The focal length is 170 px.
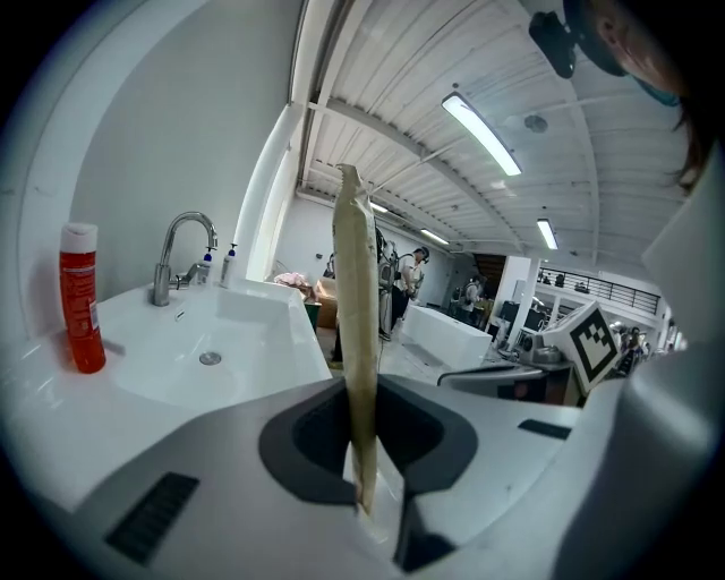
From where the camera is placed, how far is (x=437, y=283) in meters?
4.35

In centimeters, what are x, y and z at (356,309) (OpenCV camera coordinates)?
(-0.2, 1.0, 9.2)

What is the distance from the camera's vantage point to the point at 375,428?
9.3cm

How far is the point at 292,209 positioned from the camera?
3767mm

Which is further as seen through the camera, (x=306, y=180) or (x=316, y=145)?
(x=306, y=180)

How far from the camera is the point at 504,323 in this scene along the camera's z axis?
3.69 metres

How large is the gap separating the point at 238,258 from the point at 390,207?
3.81 m

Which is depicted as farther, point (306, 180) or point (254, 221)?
point (306, 180)

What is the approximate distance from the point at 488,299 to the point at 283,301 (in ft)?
16.61

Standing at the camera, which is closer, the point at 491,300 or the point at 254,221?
the point at 254,221

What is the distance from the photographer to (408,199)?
3.79 meters

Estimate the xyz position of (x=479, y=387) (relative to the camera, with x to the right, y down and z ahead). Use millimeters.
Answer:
(111, 90, 128)

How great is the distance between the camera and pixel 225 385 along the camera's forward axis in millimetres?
339

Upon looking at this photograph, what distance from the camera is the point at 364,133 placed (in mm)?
1931

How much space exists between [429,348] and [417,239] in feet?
9.26

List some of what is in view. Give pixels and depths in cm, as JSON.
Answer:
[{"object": "tube", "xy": [357, 307], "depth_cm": 9.2}]

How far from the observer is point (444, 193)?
2933 mm

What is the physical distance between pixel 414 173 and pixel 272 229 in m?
2.62
